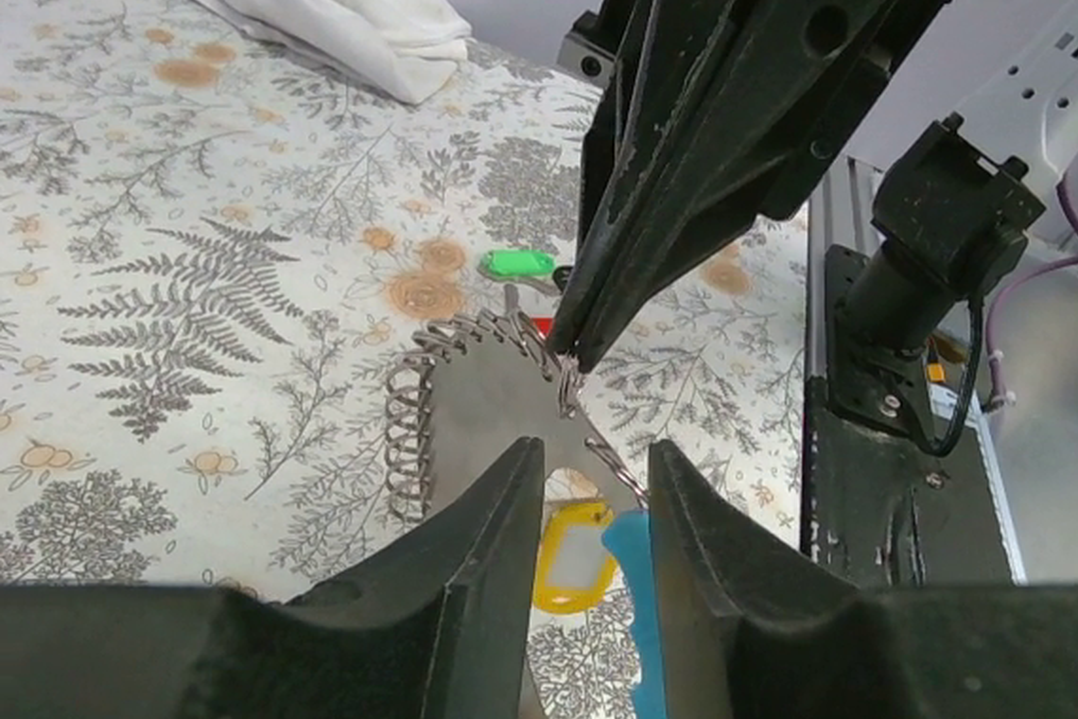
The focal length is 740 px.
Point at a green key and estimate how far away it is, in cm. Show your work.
Location: (505, 265)
Opposite edges: (483, 263), (555, 263)
Size in pixels = 555 − 483 = 72 px
Actual size ≈ 4.7 cm
Depth = focal length × actual size / size in pixels = 740 × 4.7 / 72 = 48.3 cm
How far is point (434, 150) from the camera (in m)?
0.532
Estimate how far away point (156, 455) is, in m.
0.301
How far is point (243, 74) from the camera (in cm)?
52.6
